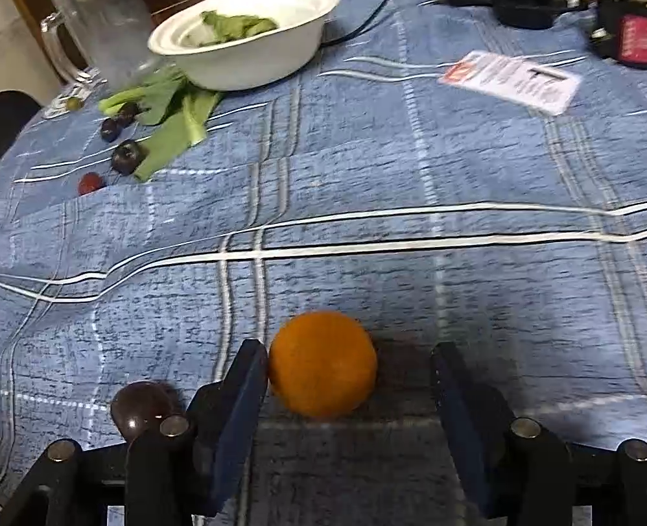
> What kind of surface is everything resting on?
Everything rests on a wrinkled blue cloth with pale stripes.
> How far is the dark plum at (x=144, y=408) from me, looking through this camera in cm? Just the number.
13.0
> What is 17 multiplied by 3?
51
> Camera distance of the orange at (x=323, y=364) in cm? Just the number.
11.2
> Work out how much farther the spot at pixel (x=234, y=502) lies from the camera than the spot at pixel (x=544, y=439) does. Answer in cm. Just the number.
5.3
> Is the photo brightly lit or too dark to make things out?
Bright enough to see clearly
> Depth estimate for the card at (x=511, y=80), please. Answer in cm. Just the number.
21.1
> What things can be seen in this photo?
There is a round orange fruit, some small dark and red fruits, green leaves, a white bowl, a clear glass mug, a white and red card, and black gripper fingers.
